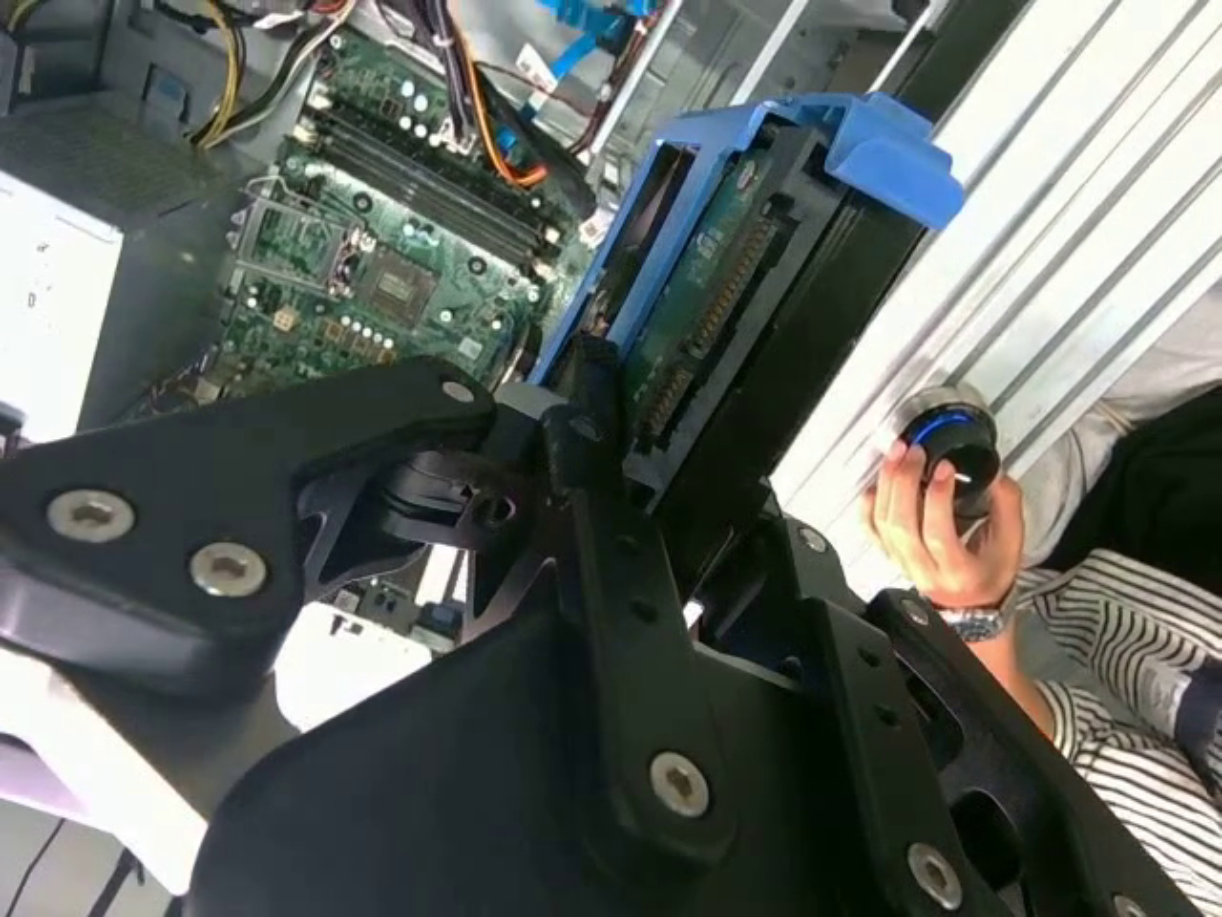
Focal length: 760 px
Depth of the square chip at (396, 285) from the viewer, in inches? 18.5 in
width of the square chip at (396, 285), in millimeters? 41 mm
